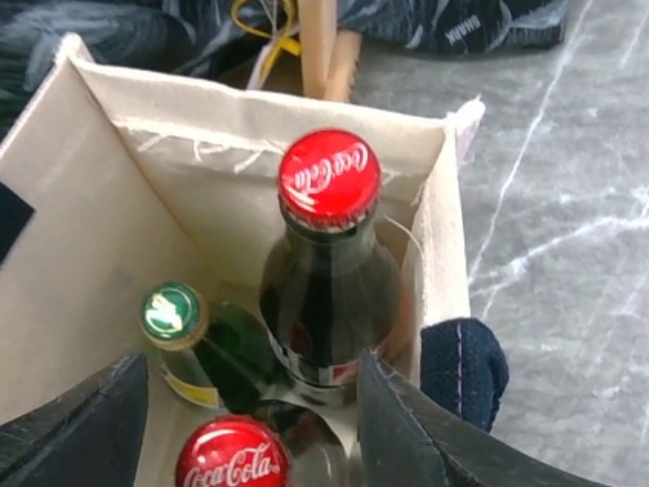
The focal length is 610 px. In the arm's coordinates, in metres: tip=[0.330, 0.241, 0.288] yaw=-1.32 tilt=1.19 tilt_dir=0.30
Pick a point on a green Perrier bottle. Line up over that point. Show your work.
Green Perrier bottle: at (174, 314)
Spot straight below the gripper: (281, 410)
Offset right in the picture ≈ -0.045 m
Offset up in the picture ≈ 0.041 m
Picture right, in the arm's axes = (cos(yaw), sin(yaw)) = (cos(-1.32), sin(-1.32)) = (0.248, -0.969)
Picture up, in the arm's axes = (-sin(yaw), cos(yaw)) = (0.969, 0.248)
Move = offset right * picture right + offset up * picture up = -0.045 * (0.248, -0.969) + 0.041 * (0.969, 0.248) = (0.029, 0.054) m
New position = tip + move = (0.330, 0.241) + (0.029, 0.054) = (0.359, 0.295) m
Length of the move = sqrt(0.029^2 + 0.054^2) = 0.061 m
Lined up before the move (within 0.02 m)? 0.061 >= 0.02, so no
